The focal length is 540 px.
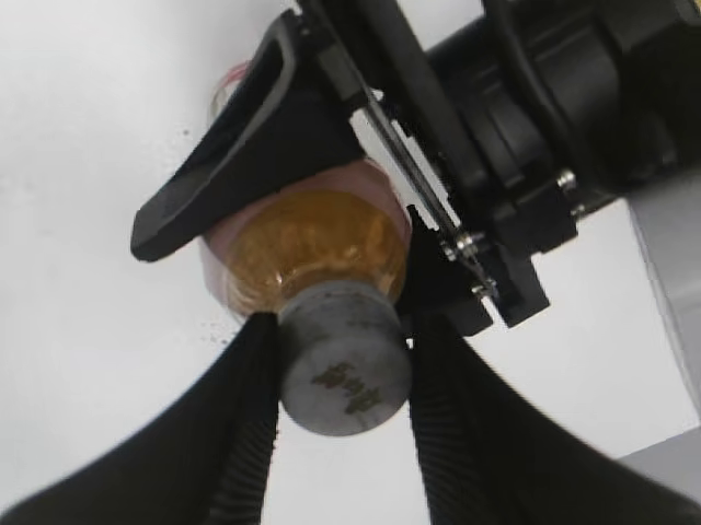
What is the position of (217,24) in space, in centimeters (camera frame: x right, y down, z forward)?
(-7.0, -11.2, 27.7)

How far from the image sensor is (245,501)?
82 millimetres

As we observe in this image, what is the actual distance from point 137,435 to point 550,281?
0.379 m

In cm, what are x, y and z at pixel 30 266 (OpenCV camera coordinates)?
(-18.4, 1.4, 30.8)

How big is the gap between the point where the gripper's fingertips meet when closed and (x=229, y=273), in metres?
0.041

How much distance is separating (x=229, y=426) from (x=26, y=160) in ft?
0.876

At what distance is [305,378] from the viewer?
4.24 inches

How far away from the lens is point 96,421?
1.194ft

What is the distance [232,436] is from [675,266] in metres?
0.068

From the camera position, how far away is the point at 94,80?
0.275 m

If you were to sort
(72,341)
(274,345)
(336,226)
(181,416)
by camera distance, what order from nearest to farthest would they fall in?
(181,416)
(274,345)
(336,226)
(72,341)

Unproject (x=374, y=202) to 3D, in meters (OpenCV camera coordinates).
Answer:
(0.006, -0.011, 0.144)

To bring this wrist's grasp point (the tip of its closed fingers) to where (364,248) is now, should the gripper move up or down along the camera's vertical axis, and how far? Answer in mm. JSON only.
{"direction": "up", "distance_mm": 24}

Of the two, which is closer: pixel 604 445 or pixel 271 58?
pixel 271 58

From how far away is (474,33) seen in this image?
13.0cm

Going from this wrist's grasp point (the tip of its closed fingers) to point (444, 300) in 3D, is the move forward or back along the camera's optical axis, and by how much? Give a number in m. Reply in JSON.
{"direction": "forward", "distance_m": 0.050}

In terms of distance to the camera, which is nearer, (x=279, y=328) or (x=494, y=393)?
(x=494, y=393)

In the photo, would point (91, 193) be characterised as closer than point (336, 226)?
No

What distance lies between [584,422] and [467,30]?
45.7 cm

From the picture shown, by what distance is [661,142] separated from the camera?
121 mm

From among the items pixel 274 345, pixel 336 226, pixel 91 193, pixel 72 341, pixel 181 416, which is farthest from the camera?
pixel 72 341

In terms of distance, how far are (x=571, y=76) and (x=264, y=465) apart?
102mm

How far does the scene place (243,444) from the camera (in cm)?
8.0

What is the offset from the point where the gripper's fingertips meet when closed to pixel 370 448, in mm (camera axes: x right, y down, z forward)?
(15, 143, 319)

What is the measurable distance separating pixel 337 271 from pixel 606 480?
0.258 ft

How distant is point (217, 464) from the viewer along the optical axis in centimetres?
6.7

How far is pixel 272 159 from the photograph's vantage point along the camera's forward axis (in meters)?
0.126
